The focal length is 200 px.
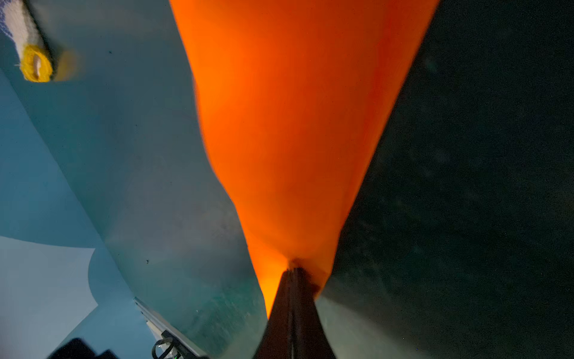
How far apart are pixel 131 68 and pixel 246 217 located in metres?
0.108

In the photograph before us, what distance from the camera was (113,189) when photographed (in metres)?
0.241

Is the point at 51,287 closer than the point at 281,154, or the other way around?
the point at 281,154

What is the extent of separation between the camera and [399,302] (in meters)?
0.071

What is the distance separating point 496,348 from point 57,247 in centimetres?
70.5

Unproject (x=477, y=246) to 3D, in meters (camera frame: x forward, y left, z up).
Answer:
(0.052, -0.049, -0.019)

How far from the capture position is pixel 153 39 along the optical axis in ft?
0.317

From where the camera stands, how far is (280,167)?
7.3 centimetres

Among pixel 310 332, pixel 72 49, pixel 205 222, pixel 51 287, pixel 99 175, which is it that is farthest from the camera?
pixel 51 287

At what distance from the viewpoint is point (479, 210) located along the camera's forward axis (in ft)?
0.160

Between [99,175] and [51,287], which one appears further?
[51,287]

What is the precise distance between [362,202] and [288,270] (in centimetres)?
4.7

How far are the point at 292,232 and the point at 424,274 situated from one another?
0.046 meters

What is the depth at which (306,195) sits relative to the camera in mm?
73

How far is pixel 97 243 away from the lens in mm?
490

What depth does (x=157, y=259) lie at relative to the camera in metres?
0.240

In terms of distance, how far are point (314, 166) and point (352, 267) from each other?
0.135ft

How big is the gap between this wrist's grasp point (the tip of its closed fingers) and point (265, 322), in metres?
0.066

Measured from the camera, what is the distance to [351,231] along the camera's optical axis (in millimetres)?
71

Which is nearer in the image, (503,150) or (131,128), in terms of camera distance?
(503,150)

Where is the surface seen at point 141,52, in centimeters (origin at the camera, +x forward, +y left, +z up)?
(10.7, 7.8, 5.7)

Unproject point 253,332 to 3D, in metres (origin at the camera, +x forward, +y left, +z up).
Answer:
(0.154, 0.026, -0.119)

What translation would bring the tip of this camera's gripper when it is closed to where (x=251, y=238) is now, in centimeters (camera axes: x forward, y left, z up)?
(1.0, 1.8, 1.6)

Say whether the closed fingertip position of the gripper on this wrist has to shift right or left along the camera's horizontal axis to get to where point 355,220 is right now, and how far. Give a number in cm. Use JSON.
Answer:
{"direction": "right", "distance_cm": 2.4}

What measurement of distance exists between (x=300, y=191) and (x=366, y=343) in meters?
0.072

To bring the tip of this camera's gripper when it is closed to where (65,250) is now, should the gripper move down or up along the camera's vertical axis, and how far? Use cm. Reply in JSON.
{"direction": "down", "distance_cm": 12.6}

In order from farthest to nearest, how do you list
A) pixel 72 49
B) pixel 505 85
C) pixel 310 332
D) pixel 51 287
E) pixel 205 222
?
pixel 51 287, pixel 72 49, pixel 205 222, pixel 310 332, pixel 505 85
